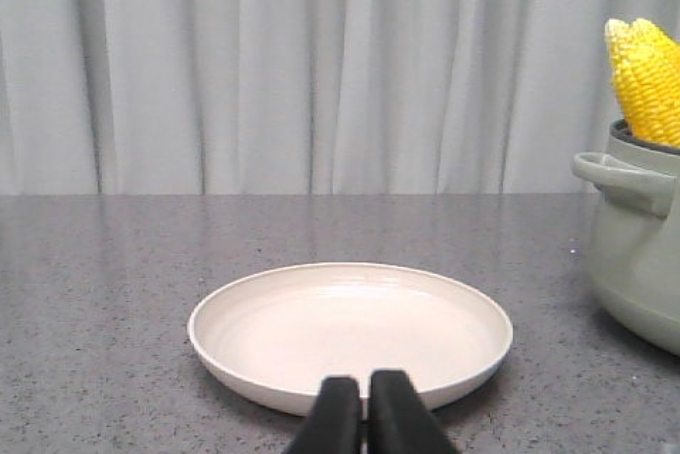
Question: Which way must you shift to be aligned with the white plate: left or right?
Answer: left

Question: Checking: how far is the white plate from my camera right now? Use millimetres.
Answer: 464 mm

